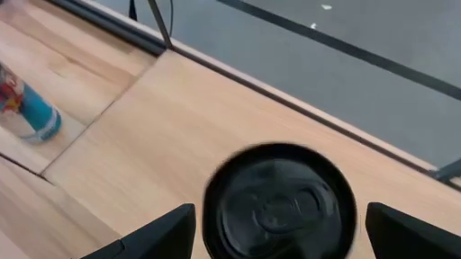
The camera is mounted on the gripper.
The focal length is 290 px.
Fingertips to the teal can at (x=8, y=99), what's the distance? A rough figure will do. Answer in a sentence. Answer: The teal can at (x=8, y=99) is located 34 centimetres from the end effector's fingertips.
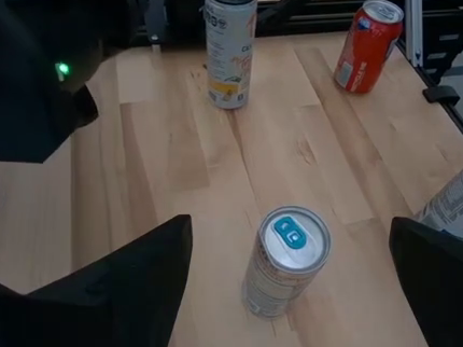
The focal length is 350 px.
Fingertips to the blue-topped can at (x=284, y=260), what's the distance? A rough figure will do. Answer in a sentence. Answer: The blue-topped can at (x=284, y=260) is located 13 centimetres from the end effector's fingertips.
